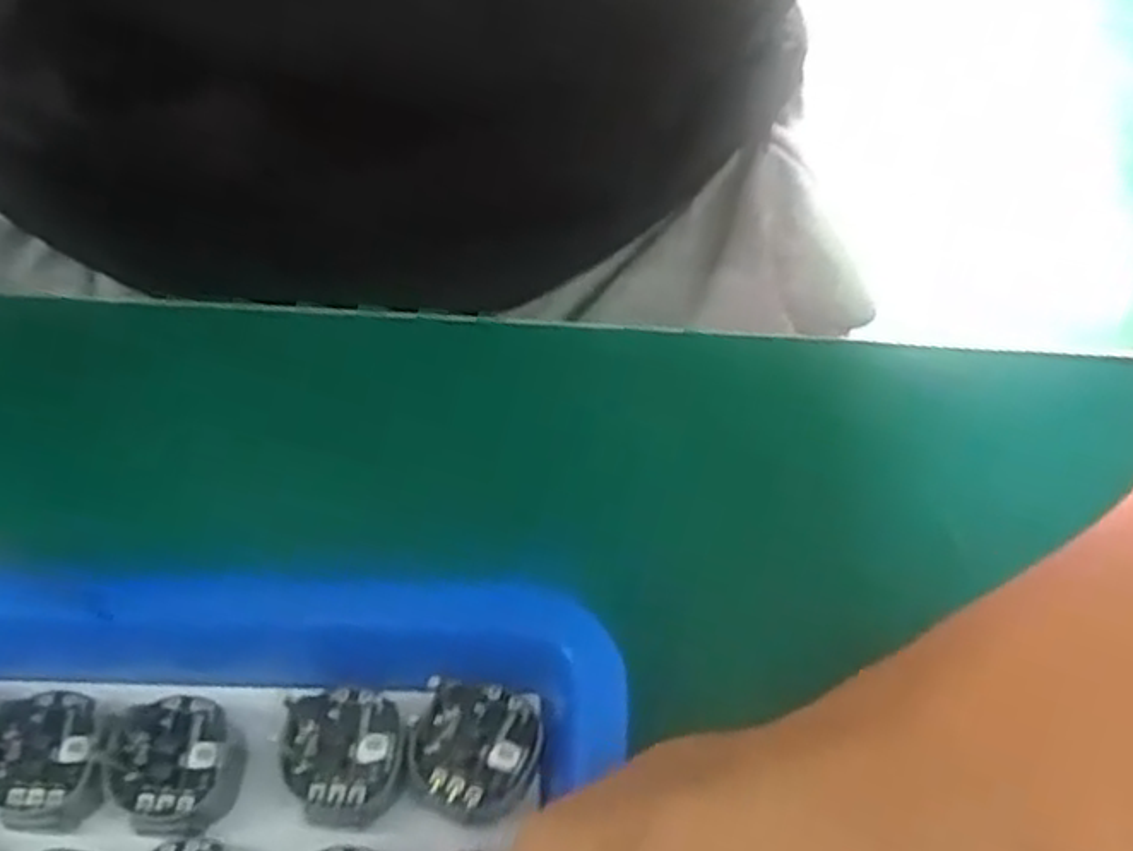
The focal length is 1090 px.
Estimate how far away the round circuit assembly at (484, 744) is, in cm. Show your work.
Edges: (475, 683), (475, 824)
Real size ≈ 2.8 cm
Apparent size = 824 − 683 = 141 px
Depth = focal length × real size / apparent size = 1090 × 2.8 / 141 = 21.6 cm
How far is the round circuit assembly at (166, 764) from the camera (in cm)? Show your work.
Edges: (104, 764), (244, 764)
Real size ≈ 2.9 cm
Apparent size = 244 − 104 = 140 px
Depth = focal length × real size / apparent size = 1090 × 2.9 / 140 = 22.6 cm
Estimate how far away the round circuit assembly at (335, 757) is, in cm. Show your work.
Edges: (342, 689), (342, 827)
Real size ≈ 2.8 cm
Apparent size = 827 − 689 = 138 px
Depth = focal length × real size / apparent size = 1090 × 2.8 / 138 = 22.1 cm
